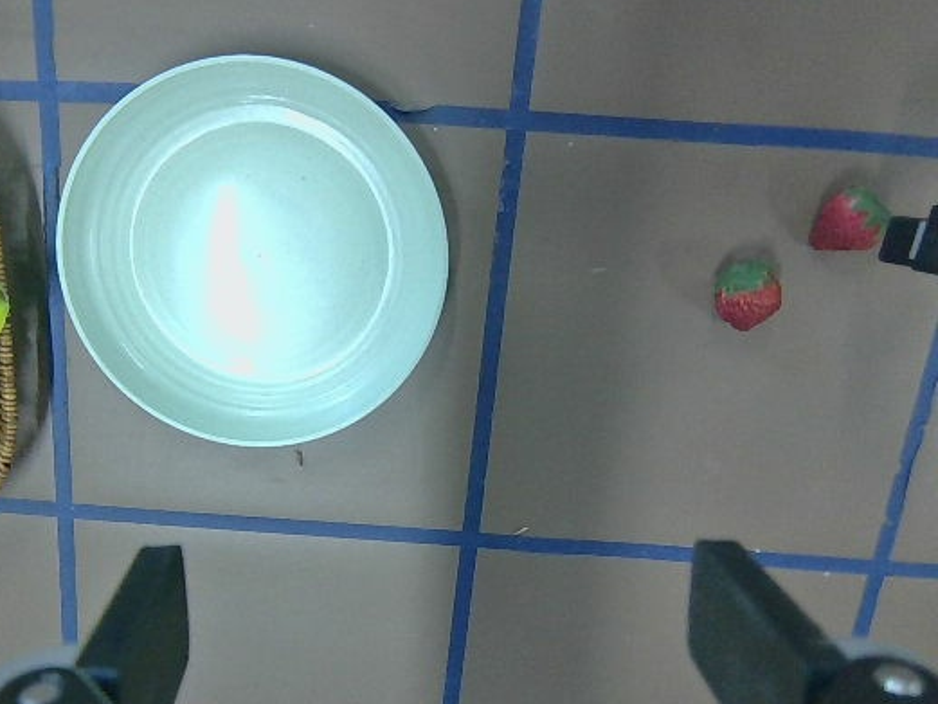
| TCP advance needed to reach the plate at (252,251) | 11.6 in |
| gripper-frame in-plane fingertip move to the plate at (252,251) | left 3.3 in, then up 1.3 in |
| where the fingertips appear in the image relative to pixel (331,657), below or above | above |
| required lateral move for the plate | left |
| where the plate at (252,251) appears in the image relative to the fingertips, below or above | above |
